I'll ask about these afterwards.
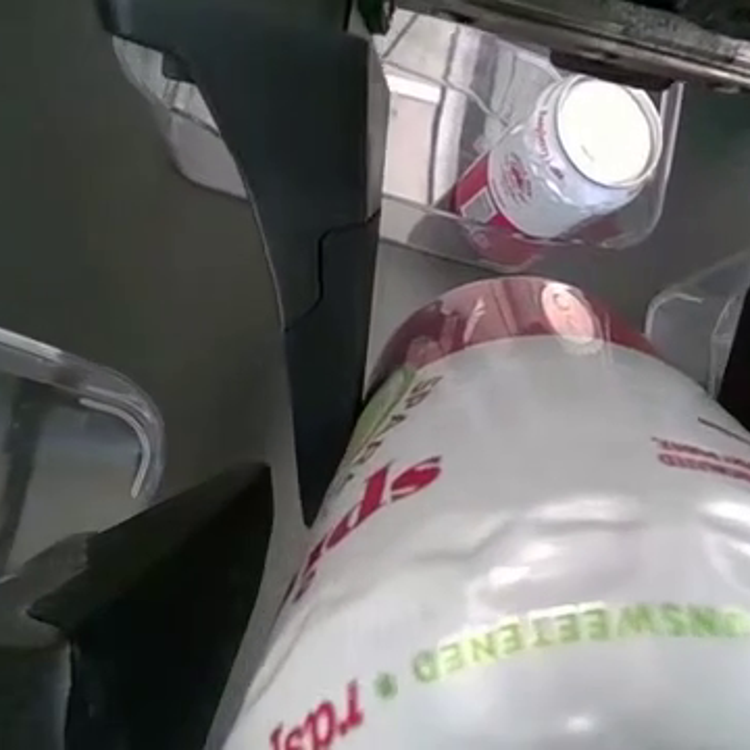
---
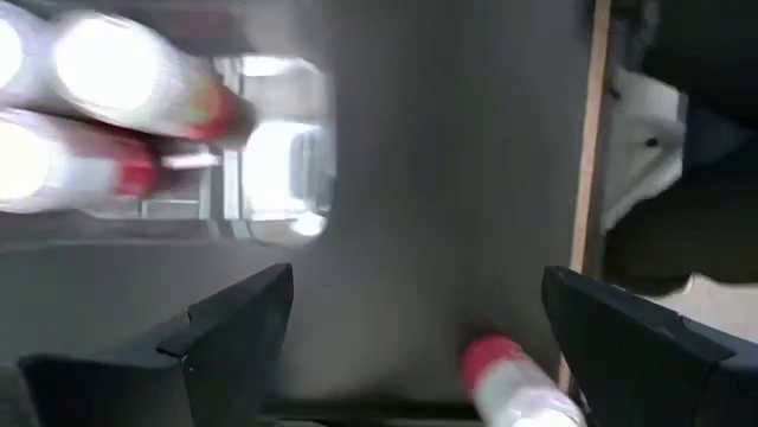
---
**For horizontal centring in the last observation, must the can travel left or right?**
right

